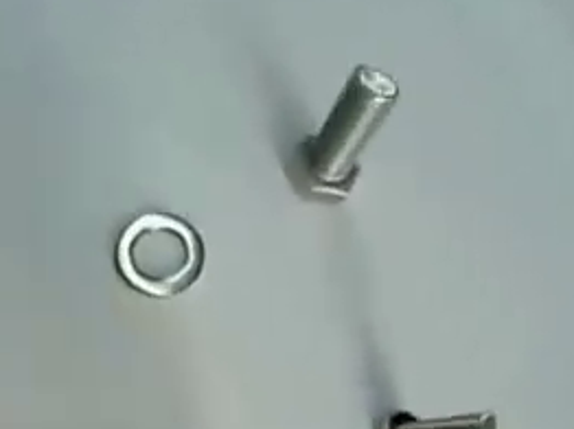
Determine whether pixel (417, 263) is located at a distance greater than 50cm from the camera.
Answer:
no
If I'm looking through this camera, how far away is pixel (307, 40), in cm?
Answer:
26.7
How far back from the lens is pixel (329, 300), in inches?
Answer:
7.4
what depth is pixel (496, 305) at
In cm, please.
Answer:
21.6
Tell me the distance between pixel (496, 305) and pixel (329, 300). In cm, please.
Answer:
9.4
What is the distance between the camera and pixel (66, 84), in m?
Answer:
0.207
